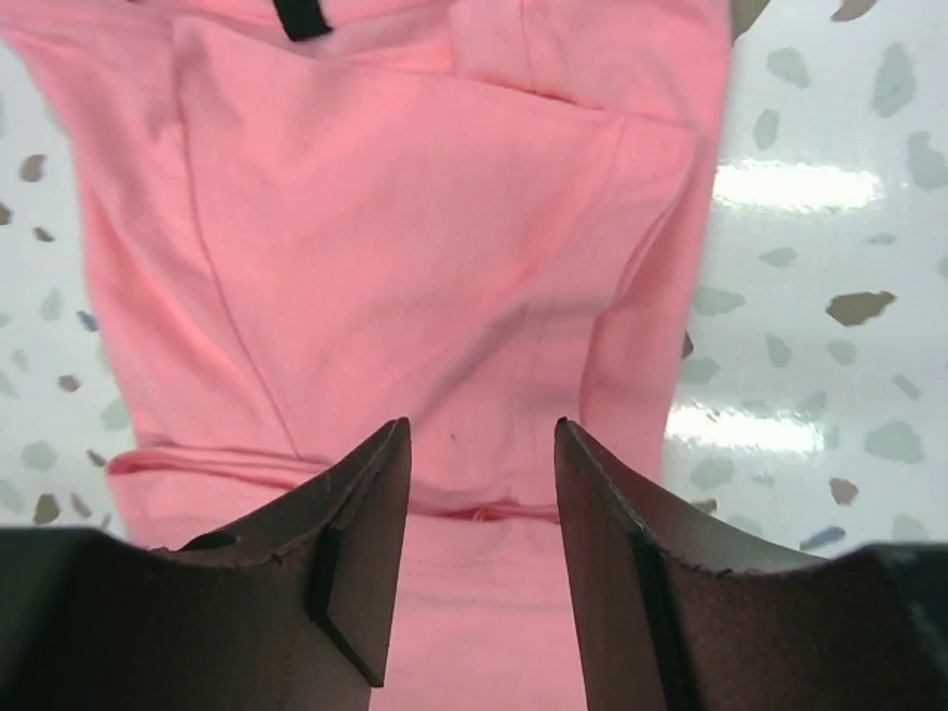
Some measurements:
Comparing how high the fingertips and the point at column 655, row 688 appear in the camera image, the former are higher.
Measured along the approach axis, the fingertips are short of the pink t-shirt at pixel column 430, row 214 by 0.088 m.
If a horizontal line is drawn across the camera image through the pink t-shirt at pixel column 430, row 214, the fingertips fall below it.
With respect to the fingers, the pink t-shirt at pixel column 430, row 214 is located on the left.
